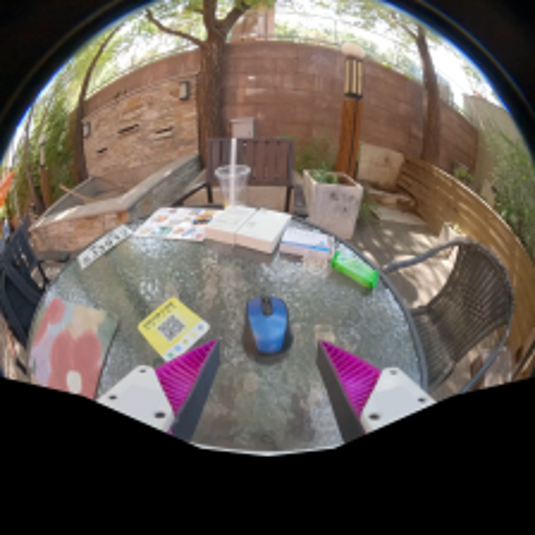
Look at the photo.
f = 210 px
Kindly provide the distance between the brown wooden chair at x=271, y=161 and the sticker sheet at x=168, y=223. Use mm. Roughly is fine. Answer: 736 mm
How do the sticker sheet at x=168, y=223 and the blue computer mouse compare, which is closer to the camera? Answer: the blue computer mouse
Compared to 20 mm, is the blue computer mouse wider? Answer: yes
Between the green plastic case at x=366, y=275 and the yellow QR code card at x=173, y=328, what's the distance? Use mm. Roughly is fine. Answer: 322 mm
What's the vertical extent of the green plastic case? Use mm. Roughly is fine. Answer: 18 mm
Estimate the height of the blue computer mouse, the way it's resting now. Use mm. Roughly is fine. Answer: 31 mm
